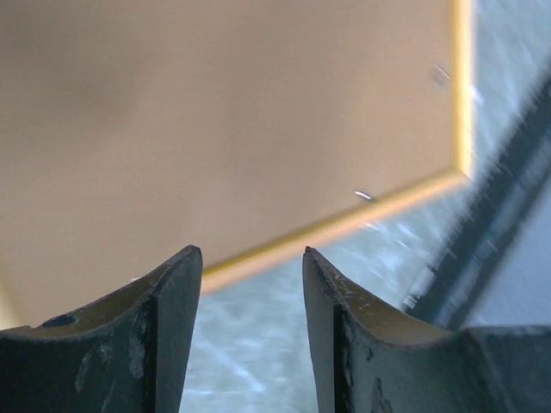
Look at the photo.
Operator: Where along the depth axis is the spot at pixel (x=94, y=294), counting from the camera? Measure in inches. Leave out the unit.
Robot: 10.8
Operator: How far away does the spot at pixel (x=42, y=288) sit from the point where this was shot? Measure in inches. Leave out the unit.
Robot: 10.1
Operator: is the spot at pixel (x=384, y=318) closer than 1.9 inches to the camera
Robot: no
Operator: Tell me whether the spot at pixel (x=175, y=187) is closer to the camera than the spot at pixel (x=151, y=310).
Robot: no
